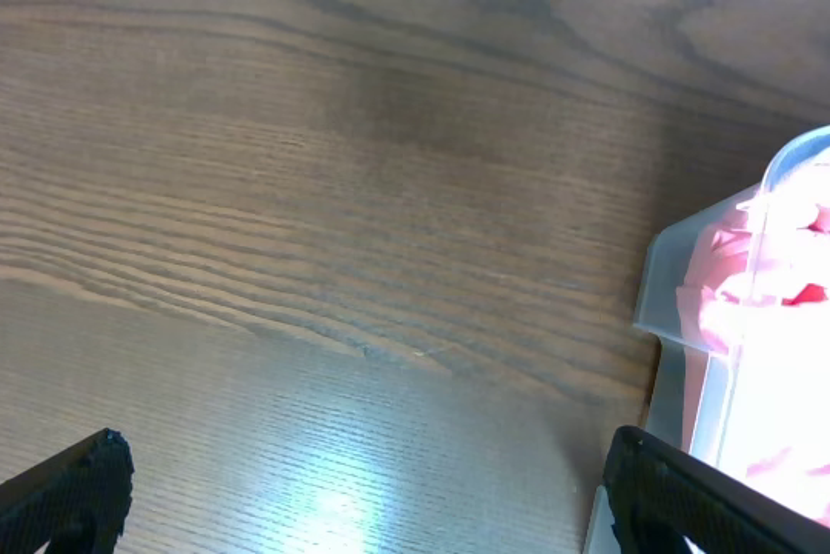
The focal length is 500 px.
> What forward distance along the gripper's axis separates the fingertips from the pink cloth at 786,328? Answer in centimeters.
Looks like 11.5 centimeters.
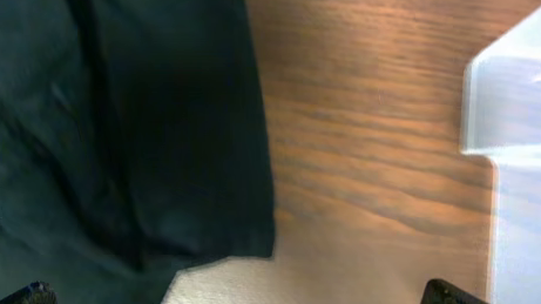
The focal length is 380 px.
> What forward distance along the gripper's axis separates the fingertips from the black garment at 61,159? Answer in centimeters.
Looks like 8.9 centimeters.
